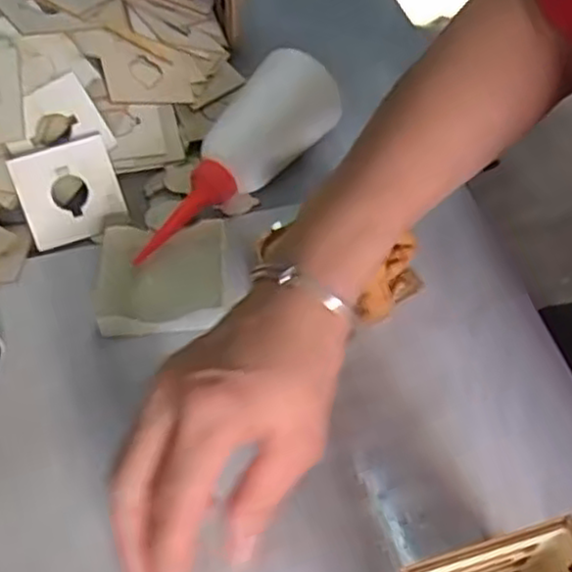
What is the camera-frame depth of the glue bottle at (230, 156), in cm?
47.4
